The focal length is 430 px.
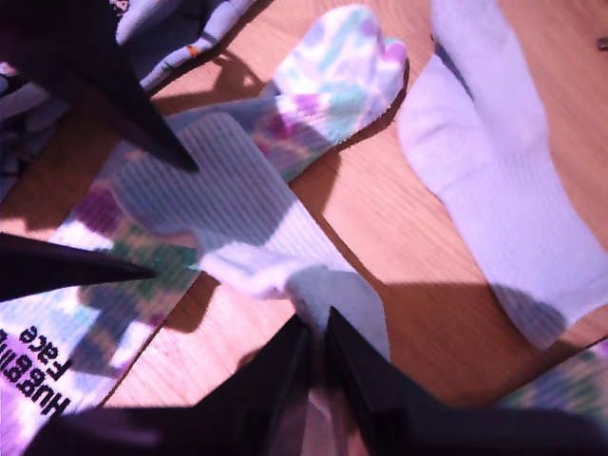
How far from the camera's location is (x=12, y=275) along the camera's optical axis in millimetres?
129

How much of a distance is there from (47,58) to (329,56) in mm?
147

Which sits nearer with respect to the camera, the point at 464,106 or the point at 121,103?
the point at 121,103

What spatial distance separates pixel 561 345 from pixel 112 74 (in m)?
0.25

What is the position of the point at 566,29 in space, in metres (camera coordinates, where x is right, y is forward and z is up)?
(0.163, 0.273, 0.127)

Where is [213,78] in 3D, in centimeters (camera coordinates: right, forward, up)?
(-5.8, 25.6, 9.0)

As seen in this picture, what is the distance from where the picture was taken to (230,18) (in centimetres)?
25.1

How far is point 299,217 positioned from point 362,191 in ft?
0.22

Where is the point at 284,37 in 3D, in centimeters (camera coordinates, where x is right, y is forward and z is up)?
(-1.6, 26.3, 11.8)

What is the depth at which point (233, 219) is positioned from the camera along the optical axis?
0.19 metres

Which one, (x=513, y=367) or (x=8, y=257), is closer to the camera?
(x=8, y=257)

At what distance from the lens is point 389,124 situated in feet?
0.84

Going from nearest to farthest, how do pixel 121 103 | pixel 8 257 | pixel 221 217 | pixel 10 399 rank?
1. pixel 8 257
2. pixel 121 103
3. pixel 221 217
4. pixel 10 399

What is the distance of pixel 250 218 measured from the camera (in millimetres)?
193

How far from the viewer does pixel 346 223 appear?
24.3 cm

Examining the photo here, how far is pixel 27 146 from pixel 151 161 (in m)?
0.09

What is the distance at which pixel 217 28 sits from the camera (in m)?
0.25

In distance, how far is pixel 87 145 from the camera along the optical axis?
24.6 centimetres

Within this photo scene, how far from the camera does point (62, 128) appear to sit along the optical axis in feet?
0.81

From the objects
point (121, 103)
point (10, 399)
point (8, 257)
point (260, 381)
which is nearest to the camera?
point (260, 381)

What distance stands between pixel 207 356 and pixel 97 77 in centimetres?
14.4

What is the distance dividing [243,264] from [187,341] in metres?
0.11

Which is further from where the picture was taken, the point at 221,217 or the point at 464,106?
the point at 464,106
